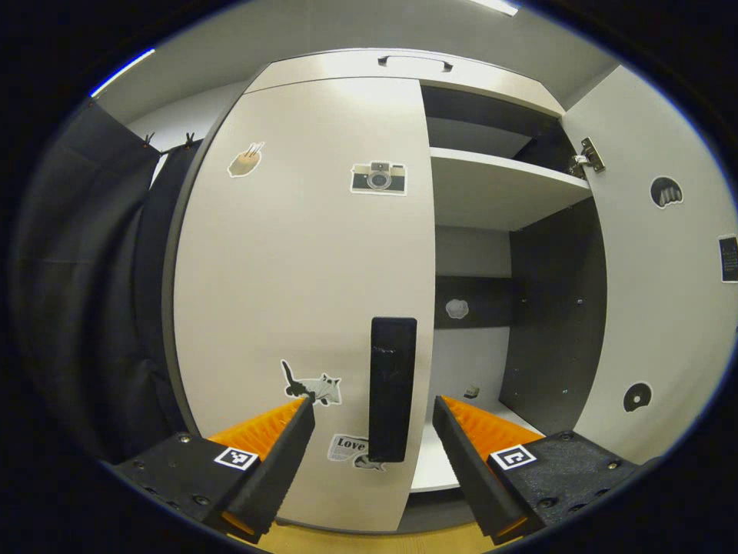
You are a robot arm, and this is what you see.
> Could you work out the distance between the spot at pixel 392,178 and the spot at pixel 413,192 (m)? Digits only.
0.024
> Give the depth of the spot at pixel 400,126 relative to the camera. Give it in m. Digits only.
0.205
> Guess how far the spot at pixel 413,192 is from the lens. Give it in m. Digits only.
0.197
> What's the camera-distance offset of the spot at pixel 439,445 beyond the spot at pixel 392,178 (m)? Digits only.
0.121
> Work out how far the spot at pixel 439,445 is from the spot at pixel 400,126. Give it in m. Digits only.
0.527
